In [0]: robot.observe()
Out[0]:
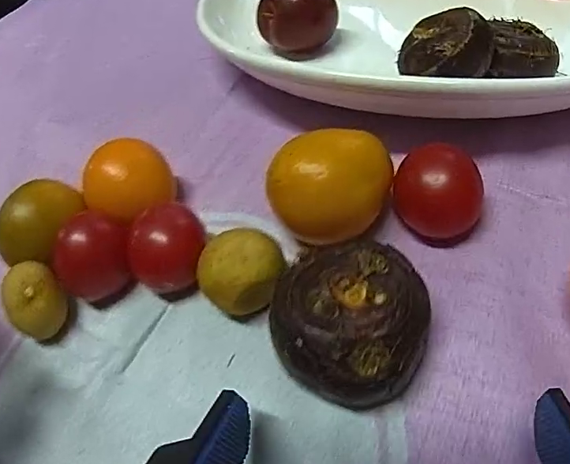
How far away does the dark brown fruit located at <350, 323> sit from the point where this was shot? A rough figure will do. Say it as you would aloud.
Five inches
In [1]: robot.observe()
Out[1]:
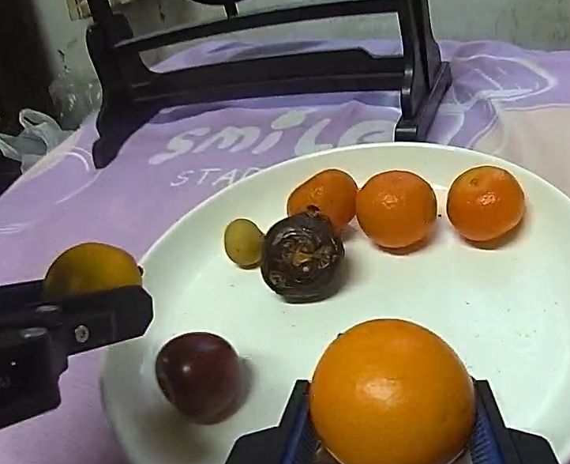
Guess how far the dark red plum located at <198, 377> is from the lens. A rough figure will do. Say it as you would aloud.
Eight inches
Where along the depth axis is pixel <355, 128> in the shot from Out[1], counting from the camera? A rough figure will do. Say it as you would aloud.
Sixteen inches
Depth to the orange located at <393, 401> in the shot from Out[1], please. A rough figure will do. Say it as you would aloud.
Four inches
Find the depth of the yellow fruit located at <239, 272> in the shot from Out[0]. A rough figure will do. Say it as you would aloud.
Five inches
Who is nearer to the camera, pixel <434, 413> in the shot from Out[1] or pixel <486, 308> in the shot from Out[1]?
Pixel <434, 413> in the shot from Out[1]
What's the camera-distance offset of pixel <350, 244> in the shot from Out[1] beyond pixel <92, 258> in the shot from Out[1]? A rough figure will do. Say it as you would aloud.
Four inches
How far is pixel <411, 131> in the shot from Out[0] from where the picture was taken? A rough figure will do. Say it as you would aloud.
Eight inches
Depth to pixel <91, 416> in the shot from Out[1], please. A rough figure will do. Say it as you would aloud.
Ten inches
